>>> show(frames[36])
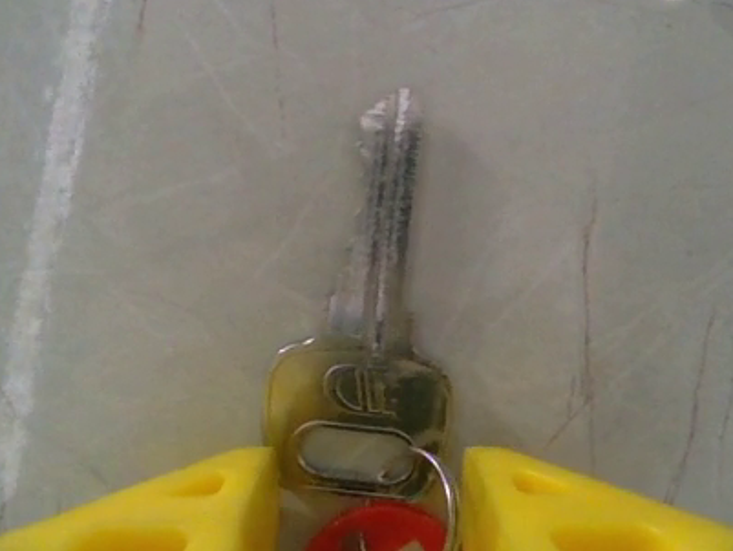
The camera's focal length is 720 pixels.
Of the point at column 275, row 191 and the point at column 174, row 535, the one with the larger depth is the point at column 275, row 191.
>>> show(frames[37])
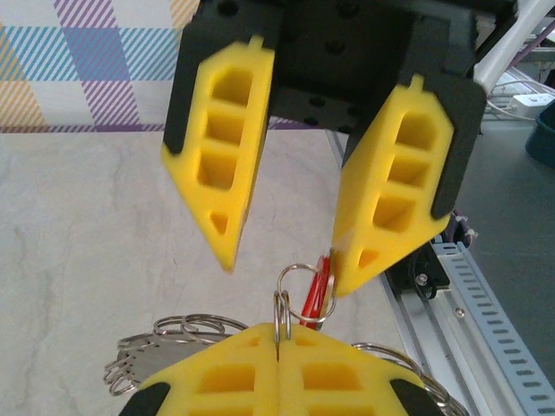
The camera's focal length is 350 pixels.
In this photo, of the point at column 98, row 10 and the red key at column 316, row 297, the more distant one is the point at column 98, row 10.
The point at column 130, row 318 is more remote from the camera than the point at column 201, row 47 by 0.276 metres.
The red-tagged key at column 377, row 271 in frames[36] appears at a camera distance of 0.094 metres.
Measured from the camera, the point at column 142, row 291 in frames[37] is 0.394 metres away.
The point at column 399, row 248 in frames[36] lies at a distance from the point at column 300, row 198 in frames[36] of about 0.014 metres.
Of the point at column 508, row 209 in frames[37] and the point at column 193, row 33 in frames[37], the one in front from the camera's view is the point at column 193, row 33 in frames[37].
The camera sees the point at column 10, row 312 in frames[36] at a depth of 0.094 metres.
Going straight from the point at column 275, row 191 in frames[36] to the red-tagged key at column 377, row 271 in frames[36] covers 0.017 metres.
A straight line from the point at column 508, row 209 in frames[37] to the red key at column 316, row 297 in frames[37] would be 0.527 metres long.
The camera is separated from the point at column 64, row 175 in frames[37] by 0.539 metres.
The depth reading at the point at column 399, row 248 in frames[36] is 0.094 metres.
